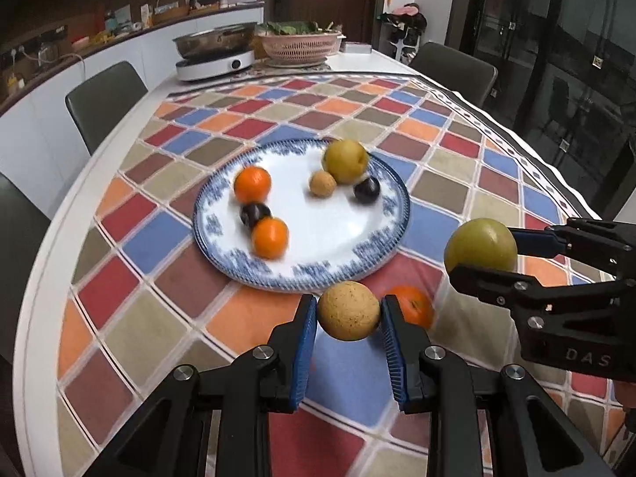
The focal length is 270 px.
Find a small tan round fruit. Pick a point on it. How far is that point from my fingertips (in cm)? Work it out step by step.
Where the fingertips would meet: pixel (348, 304), depth ≈ 13.1 cm
Small tan round fruit: pixel (348, 316), depth ≈ 10.4 cm
Forward = object depth − fingertip depth = 10.4 − 13.1 = -2.7 cm
Right of the fingertips ≈ 0.0 cm
Down from the fingertips ≈ -0.2 cm
Distance = √(forward² + right² + down²) = √((-2.7)² + 0.0² + (-0.2)²) = 2.7 cm
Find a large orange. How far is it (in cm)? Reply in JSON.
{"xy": [411, 309], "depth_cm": 16.8}
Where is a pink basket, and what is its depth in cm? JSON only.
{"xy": [299, 45], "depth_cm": 58.6}
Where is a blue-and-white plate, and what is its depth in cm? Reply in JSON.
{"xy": [352, 269], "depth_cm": 20.8}
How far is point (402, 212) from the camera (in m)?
0.255
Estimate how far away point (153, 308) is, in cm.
17.8
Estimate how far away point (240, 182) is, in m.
0.243
